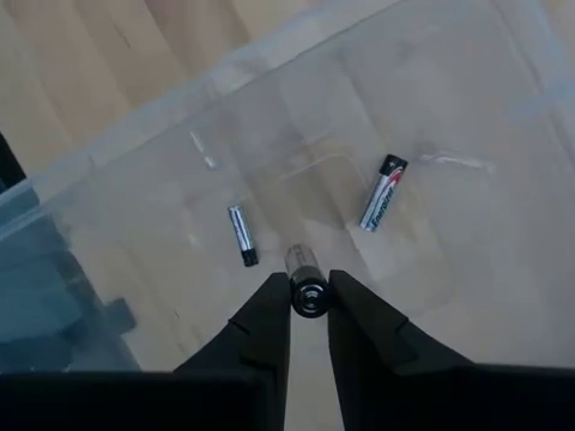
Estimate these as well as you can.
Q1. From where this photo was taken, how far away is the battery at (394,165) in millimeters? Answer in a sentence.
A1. The z-distance from the camera to the battery at (394,165) is 238 mm.

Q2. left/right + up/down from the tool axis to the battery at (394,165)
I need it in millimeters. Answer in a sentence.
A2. To line the gripper up with the battery at (394,165), it should move 70 mm to the right and 2 mm up.

